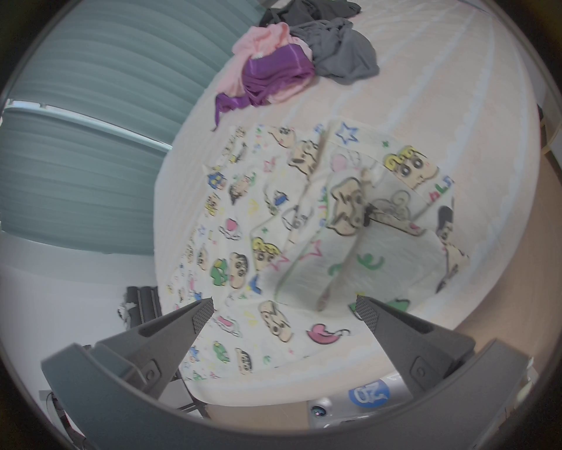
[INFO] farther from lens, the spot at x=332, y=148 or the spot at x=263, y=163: The spot at x=263, y=163
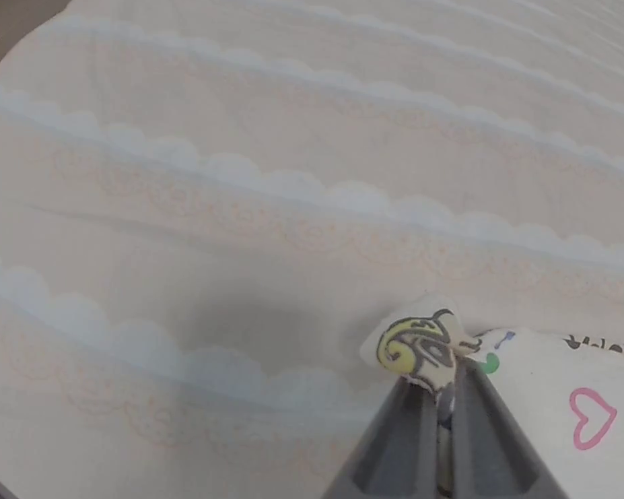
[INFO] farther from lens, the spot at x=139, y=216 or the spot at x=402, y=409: The spot at x=139, y=216
